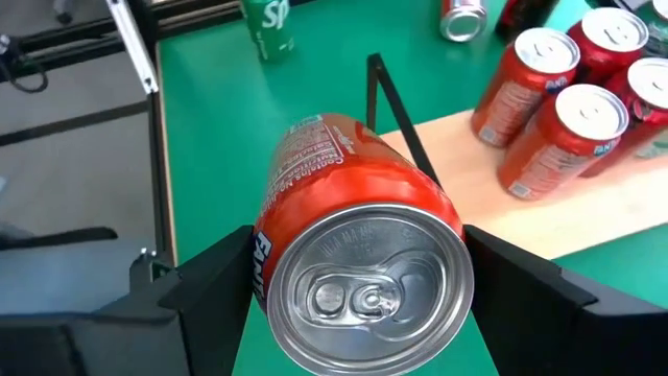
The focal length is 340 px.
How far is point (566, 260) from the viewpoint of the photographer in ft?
1.223

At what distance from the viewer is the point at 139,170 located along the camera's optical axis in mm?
1484

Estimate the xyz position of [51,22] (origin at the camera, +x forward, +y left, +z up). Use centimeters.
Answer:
(193.6, 160.6, 94.3)

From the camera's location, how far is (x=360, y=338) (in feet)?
0.303

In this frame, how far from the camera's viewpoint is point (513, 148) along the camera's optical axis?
1.116 feet

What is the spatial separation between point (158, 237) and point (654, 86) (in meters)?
0.537

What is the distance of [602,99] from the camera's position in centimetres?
28.0

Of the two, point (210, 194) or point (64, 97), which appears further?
point (64, 97)

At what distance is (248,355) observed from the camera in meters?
0.372

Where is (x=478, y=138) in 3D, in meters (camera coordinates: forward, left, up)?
(0.410, -0.178, 0.058)

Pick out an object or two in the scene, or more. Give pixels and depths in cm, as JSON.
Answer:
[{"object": "red can", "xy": [359, 251], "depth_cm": 8.6}]

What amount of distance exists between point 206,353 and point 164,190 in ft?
1.448

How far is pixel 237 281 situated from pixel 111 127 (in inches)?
72.74

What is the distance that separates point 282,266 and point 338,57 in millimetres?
504

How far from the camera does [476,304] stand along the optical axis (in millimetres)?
94

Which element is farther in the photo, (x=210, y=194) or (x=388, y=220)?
(x=210, y=194)

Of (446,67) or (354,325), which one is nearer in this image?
(354,325)

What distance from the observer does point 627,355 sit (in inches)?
2.07
